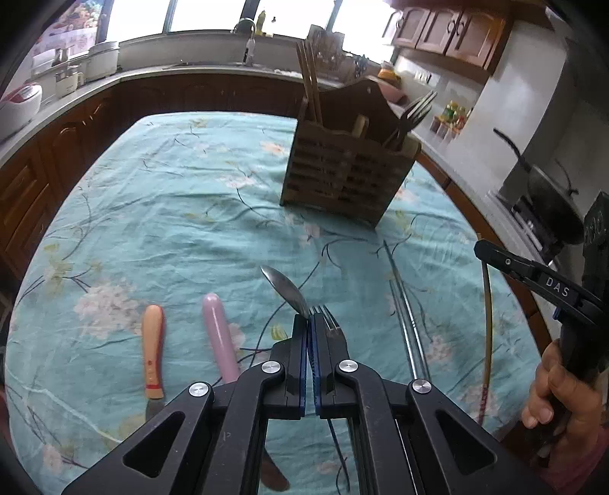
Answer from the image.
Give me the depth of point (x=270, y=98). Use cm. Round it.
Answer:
115 cm.
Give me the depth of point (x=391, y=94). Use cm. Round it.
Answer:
138 cm.
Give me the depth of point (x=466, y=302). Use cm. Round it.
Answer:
29 cm.
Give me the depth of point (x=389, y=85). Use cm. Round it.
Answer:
133 cm.
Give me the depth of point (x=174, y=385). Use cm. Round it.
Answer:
15 cm.
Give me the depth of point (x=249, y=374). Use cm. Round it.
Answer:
7 cm.
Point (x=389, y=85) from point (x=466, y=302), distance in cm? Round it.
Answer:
About 178 cm apart.
